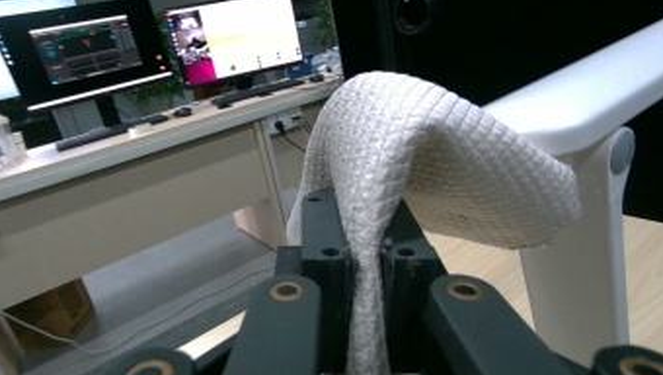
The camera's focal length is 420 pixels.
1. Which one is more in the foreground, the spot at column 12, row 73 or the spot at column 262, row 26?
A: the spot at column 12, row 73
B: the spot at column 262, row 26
A
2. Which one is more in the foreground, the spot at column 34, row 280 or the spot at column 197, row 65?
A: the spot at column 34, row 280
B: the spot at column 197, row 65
A
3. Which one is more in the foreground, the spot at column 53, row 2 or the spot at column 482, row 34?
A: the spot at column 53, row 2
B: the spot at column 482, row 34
B
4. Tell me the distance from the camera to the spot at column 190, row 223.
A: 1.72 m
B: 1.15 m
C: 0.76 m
A
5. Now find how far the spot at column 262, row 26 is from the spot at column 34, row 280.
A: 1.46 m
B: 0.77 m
A
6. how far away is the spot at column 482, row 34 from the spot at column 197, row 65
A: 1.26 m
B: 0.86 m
A
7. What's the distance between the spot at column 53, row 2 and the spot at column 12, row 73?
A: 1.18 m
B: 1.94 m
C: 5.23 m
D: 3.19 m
D
